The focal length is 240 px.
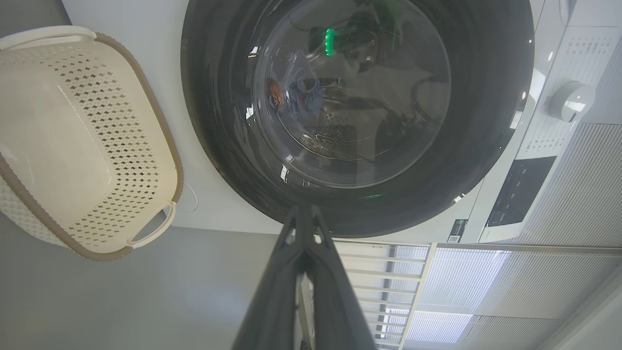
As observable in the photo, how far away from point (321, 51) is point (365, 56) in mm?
64

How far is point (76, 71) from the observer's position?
0.345 meters

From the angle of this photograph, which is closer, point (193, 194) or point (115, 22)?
point (115, 22)

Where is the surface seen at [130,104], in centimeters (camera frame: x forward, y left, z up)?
(38.6, 29.7, 11.0)

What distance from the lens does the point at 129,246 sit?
0.339 meters

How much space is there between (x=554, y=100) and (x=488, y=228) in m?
0.245

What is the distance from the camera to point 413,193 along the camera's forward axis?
0.381m

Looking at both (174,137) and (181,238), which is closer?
(174,137)

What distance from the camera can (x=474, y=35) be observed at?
269 millimetres

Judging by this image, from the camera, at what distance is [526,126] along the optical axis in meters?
0.332

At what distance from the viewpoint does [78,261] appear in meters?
0.381

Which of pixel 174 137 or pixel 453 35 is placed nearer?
pixel 453 35

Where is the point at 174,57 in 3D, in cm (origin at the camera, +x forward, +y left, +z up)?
(35.3, 20.5, 17.3)

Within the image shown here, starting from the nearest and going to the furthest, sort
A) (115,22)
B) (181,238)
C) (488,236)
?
(115,22), (488,236), (181,238)

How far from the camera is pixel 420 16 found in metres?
0.293

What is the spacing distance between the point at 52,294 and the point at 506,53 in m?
0.701

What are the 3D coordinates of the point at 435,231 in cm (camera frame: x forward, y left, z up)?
(45.9, -24.5, -11.8)

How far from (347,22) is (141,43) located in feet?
1.010

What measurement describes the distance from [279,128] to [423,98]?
230mm

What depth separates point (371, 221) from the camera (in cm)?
40.8

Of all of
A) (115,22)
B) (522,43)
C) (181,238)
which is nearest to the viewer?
(522,43)

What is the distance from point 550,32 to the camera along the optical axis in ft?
0.877

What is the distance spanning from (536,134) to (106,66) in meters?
0.650
